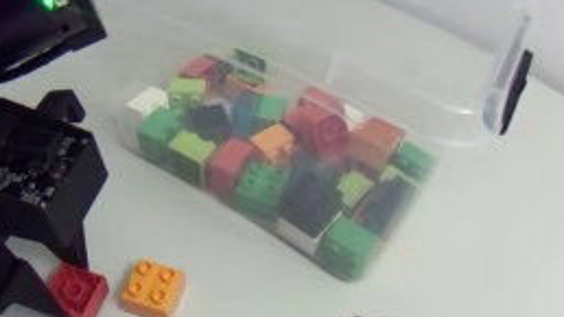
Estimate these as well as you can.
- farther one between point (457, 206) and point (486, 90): point (457, 206)
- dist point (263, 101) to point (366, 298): 15.4 cm
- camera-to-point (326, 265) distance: 33.4 cm
